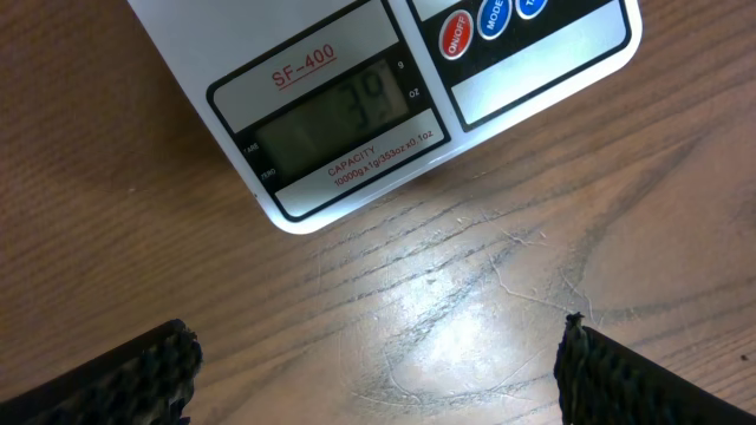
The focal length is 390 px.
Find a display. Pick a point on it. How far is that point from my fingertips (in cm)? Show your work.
Where the fingertips would meet: at (376, 348), depth ≈ 9.5 cm
Display: at (315, 131), depth ≈ 13.5 cm
Forward = object depth − fingertip depth = 13.5 − 9.5 = 4.0 cm
Right of the fingertips ≈ -2.2 cm
Down from the fingertips ≈ -6.2 cm
Total distance = √(forward² + right² + down²) = √(4.0² + (-2.2)² + (-6.2)²) = 7.7 cm
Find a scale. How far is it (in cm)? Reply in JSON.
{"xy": [345, 90], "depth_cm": 13.2}
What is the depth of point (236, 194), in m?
0.159
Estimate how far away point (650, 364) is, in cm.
7.4
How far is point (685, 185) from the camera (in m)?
0.165
